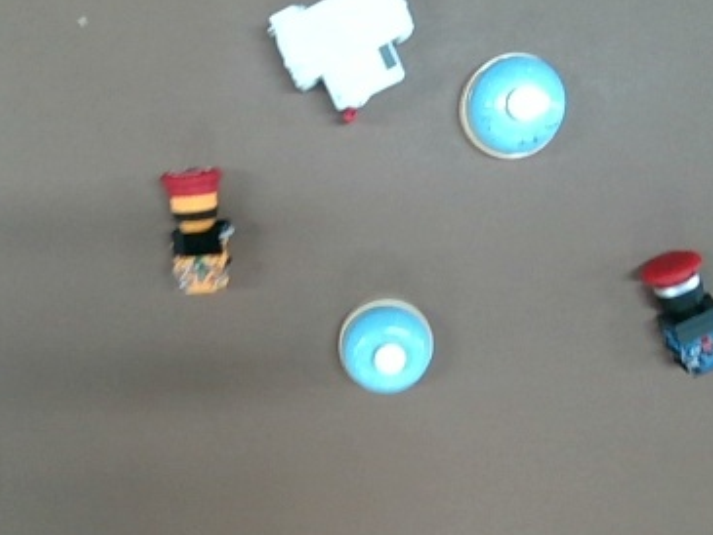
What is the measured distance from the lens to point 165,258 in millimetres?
508

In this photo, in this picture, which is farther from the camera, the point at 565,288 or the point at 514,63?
the point at 565,288

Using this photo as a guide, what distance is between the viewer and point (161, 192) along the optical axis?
0.50 metres

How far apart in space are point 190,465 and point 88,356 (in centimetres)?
10.6

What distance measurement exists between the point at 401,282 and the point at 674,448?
23.3 cm

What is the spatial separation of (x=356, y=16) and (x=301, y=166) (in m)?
0.10

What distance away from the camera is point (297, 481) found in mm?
537

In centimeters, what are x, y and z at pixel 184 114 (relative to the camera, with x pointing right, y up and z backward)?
(-11.1, 9.8, -49.4)

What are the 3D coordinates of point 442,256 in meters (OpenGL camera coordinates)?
(0.057, 0.006, -0.514)

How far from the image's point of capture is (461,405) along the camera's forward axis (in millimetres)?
532

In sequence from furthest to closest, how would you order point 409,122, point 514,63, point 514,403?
point 514,403, point 409,122, point 514,63

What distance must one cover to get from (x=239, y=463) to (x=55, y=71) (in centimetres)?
29.1

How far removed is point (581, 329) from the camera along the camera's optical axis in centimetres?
52.5

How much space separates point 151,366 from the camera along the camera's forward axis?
0.52 m

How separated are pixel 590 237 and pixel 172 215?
0.28 m

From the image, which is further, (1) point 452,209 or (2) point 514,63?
(1) point 452,209

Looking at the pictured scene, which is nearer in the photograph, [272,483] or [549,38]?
[549,38]

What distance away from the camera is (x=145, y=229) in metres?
0.51

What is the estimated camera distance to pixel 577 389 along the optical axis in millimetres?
532

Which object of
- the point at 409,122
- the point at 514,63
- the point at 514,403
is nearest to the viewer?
the point at 514,63

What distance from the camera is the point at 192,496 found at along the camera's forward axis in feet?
1.76

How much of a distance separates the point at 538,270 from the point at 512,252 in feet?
0.07

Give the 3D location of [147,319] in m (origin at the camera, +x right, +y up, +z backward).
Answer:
(-0.144, -0.036, -0.515)
